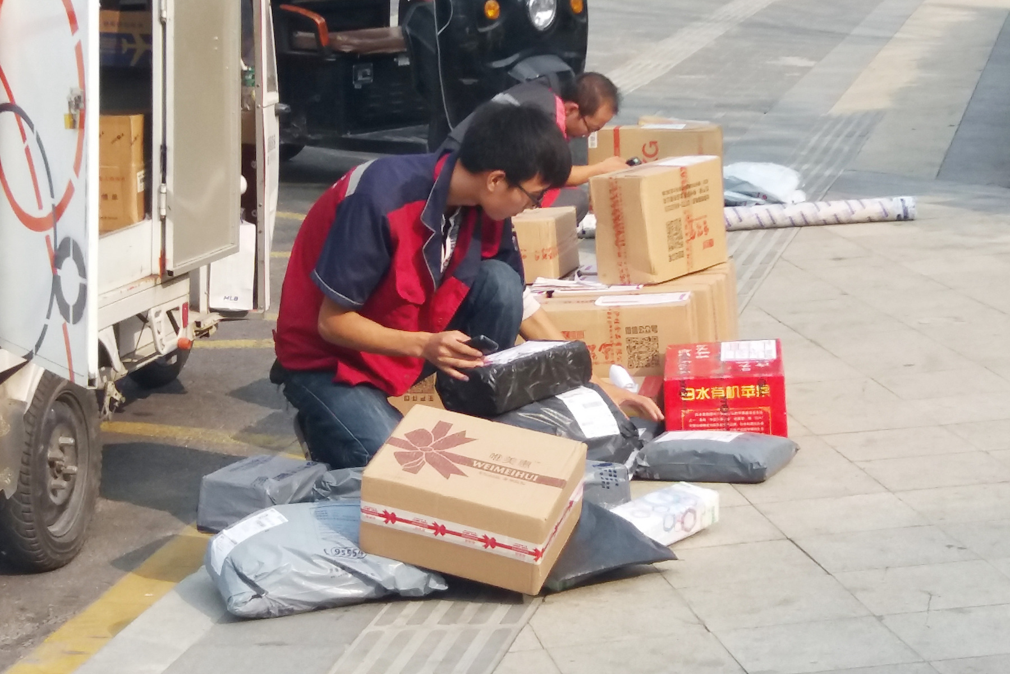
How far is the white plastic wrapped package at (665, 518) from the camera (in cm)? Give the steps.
Opposite edges: (611, 509), (718, 496)
Physical span ≈ 32.0 cm
Span in the image = sqrt((718 - 611)^2 + (509 - 496)^2) = 108 px
Focal length ≈ 2380 px
Depth = focal length * physical span / span in the image = 2380 * 32.0 / 108 = 705.2 cm
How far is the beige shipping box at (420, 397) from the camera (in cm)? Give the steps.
Opposite edges: (389, 402), (436, 389)
Physical span ≈ 17.3 cm
Span in the image = sqrt((436 - 389)^2 + (402 - 389)^2) = 49 px
Depth = focal length * physical span / span in the image = 2380 * 17.3 / 49 = 840.3 cm
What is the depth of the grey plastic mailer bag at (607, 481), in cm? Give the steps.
Opposite edges: (607, 462), (607, 508)
Physical span ≈ 14.2 cm
Span in the image = 508 - 462 = 46 px
Depth = focal length * physical span / span in the image = 2380 * 14.2 / 46 = 734.7 cm
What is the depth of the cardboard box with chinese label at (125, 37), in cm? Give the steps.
Opposite edges: (125, 10), (125, 66)
Physical span ≈ 23.2 cm
Span in the image = 66 - 10 = 56 px
Depth = focal length * physical span / span in the image = 2380 * 23.2 / 56 = 986.0 cm
